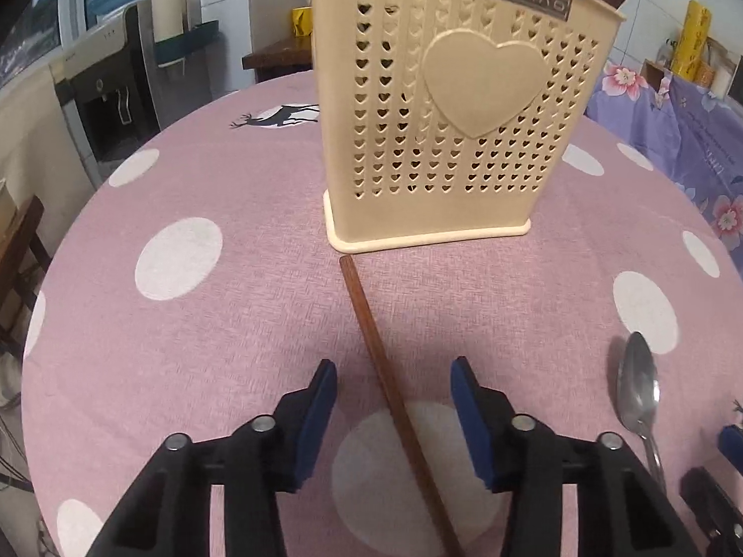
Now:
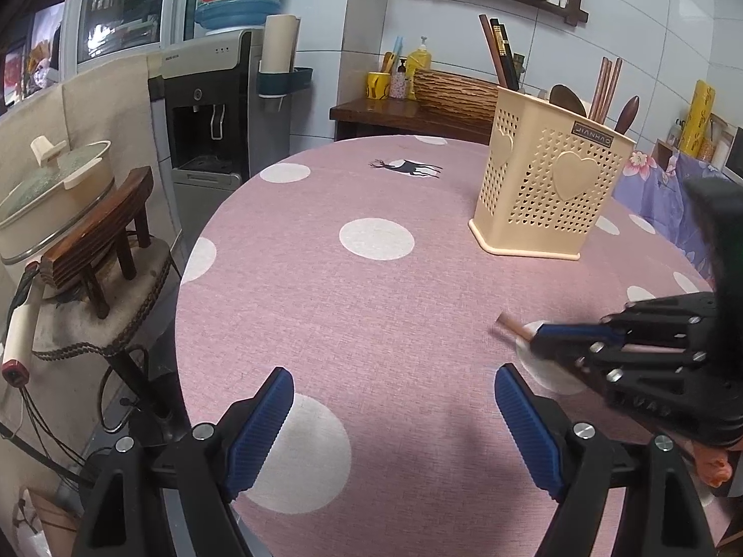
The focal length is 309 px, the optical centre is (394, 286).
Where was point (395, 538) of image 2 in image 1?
out of view
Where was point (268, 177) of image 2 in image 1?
[115, 179]
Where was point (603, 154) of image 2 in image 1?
[552, 34]
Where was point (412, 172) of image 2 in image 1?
[282, 121]
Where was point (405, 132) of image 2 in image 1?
hidden
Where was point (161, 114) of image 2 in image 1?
[74, 114]
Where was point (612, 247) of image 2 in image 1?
[591, 199]
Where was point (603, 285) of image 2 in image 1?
[569, 283]
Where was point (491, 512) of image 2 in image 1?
out of view
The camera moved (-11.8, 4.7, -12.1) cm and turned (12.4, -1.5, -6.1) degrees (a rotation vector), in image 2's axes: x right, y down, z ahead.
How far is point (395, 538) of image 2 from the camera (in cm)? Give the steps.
In image 1: out of view, so can't triangulate
Depth by eye ≈ 10.9 cm
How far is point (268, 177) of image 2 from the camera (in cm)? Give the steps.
In image 1: (115, 179)
Lens distortion: too large to triangulate
Depth by eye ≈ 36.7 cm
